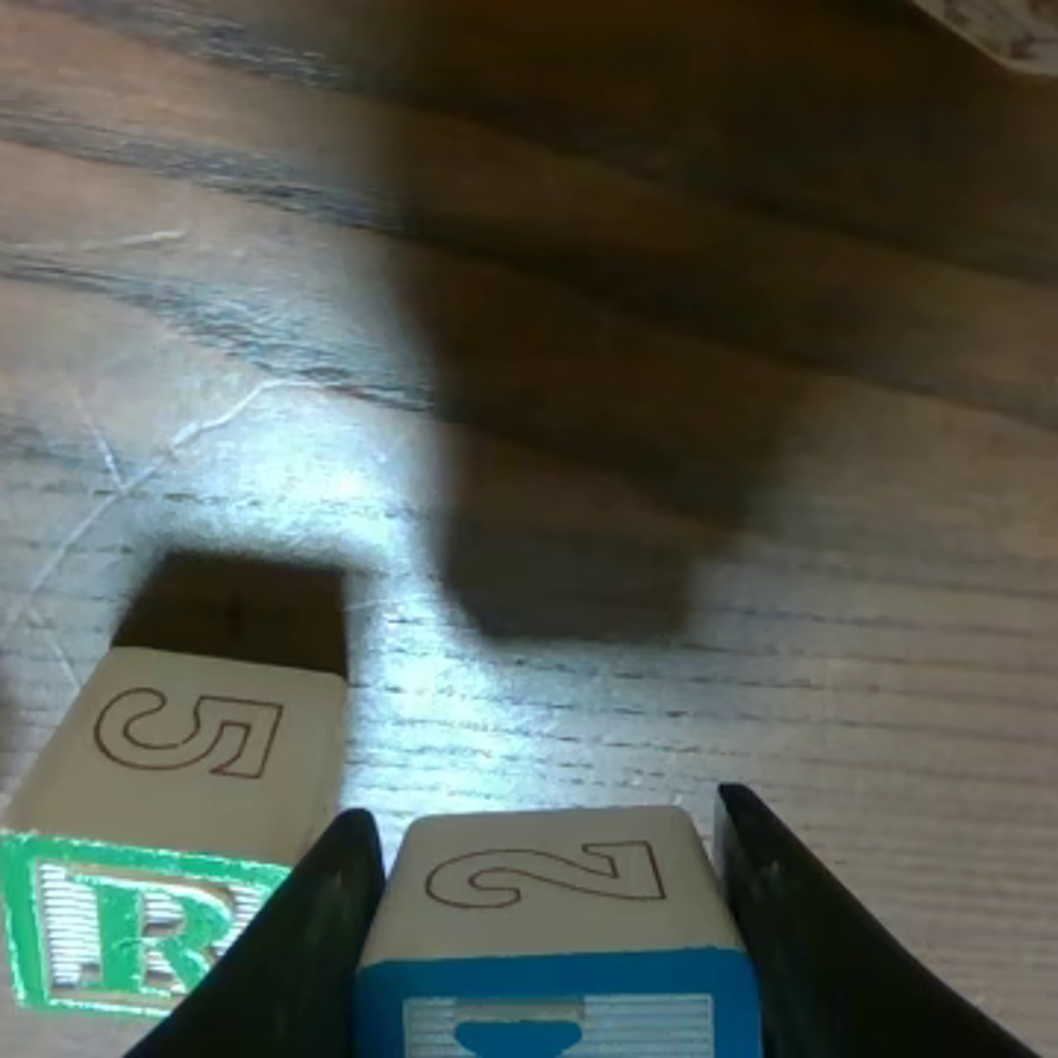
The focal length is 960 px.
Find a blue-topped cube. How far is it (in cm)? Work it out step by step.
Pixel: (536, 985)
Edge pixels: (371, 931), (736, 931)
Apparent size = 736 - 371 = 365 px
Physical size ≈ 2.9 cm
Depth = focal length × physical size / apparent size = 960 × 2.9 / 365 = 7.6 cm
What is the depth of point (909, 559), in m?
0.11
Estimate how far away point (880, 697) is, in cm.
12.2
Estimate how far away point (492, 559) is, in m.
0.11
